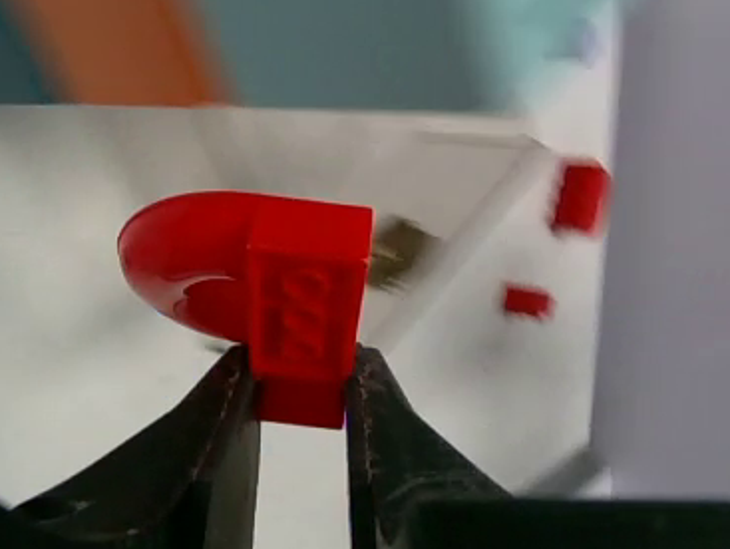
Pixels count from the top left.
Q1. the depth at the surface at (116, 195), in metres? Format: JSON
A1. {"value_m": 0.352}

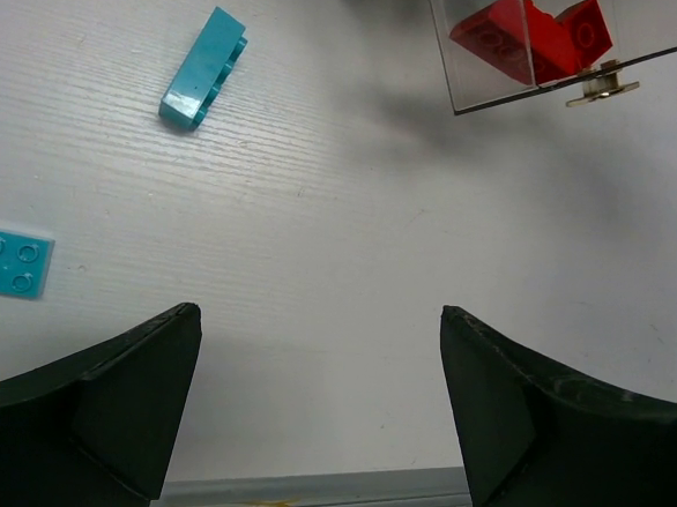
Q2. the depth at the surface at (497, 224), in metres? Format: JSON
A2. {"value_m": 0.385}

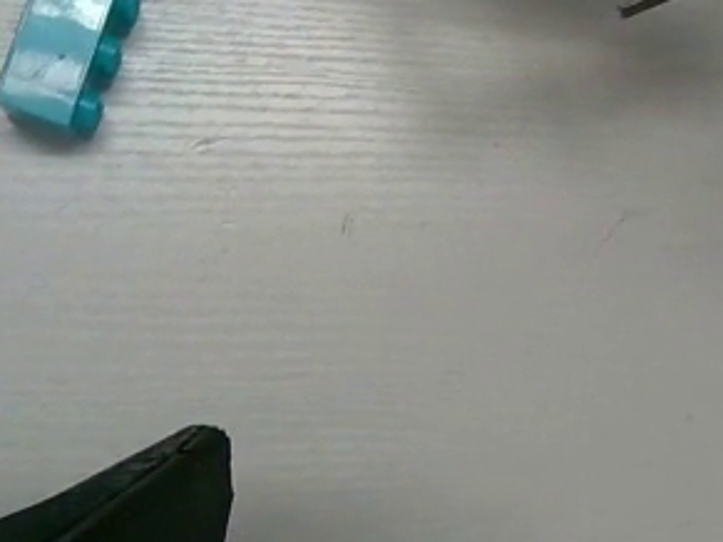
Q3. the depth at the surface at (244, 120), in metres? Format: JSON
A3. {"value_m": 0.313}

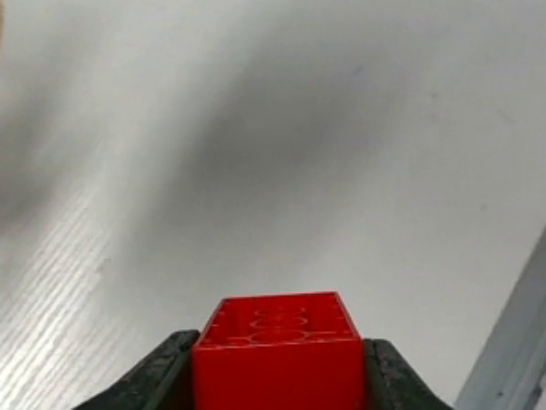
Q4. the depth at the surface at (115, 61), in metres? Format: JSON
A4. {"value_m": 0.440}

